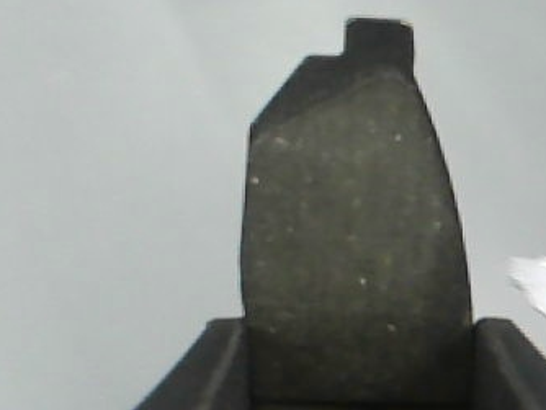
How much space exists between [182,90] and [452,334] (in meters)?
1.55

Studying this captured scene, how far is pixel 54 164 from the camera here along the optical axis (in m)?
1.54

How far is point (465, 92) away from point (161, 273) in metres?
0.70

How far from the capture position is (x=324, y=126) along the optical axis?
119 mm

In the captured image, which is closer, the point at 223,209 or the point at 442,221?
the point at 442,221

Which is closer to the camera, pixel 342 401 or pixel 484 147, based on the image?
pixel 342 401

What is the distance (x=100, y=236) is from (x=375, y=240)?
1.34m

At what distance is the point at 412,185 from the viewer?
0.394 feet

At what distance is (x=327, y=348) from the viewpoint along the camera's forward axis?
122 mm

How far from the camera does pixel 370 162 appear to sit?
4.72 inches

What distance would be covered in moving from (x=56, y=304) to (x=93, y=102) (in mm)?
457

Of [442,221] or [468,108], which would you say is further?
[468,108]

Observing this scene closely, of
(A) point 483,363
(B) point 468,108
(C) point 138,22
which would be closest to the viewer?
(A) point 483,363

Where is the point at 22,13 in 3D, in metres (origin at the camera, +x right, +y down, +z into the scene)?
(-0.537, -0.414, 1.819)

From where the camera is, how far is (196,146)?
5.054 feet

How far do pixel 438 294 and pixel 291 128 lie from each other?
0.03 meters

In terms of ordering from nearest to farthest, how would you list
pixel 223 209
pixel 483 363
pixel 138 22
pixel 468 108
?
pixel 483 363, pixel 223 209, pixel 468 108, pixel 138 22

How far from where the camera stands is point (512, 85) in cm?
160.5

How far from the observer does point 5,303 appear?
53.52 inches

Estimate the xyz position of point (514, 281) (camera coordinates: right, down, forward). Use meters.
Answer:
(0.393, 0.127, 1.304)

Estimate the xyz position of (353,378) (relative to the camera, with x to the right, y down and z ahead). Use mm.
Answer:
(12, 26, 122)

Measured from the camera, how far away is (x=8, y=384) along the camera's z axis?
1.27m

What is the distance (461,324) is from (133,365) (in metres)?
1.20
